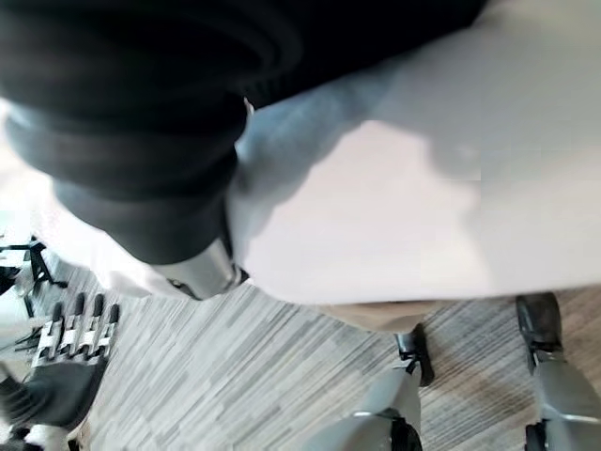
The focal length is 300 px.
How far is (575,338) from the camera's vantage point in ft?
1.931

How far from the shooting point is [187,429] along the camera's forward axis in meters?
1.179

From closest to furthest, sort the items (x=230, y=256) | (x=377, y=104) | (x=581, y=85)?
(x=581, y=85) → (x=377, y=104) → (x=230, y=256)

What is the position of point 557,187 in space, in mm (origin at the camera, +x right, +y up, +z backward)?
(74, 14, -81)

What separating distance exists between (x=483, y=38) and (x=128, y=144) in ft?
0.334

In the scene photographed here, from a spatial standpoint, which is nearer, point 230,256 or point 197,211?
point 197,211

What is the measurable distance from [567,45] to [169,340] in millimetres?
1355

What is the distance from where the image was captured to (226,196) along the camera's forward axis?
0.422 feet

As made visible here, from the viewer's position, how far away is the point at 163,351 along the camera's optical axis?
4.085 ft

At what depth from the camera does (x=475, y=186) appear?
0.091 metres

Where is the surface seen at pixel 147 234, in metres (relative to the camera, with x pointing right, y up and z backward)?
(-0.039, 0.002, -0.084)

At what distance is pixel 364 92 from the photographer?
0.100m

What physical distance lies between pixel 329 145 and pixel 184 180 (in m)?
0.056

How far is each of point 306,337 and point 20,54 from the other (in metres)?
0.923

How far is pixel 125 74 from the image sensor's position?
0.169ft

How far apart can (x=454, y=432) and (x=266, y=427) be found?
0.562 m

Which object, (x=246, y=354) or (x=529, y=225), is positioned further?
(x=246, y=354)

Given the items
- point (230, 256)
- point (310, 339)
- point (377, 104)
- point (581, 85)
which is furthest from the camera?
point (310, 339)

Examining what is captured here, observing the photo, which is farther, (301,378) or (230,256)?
(301,378)

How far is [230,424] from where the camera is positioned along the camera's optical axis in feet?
3.488

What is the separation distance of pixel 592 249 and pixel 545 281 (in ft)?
0.048

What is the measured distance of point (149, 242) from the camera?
0.087 metres

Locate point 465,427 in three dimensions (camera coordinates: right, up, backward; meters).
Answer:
(0.428, -0.445, -0.709)
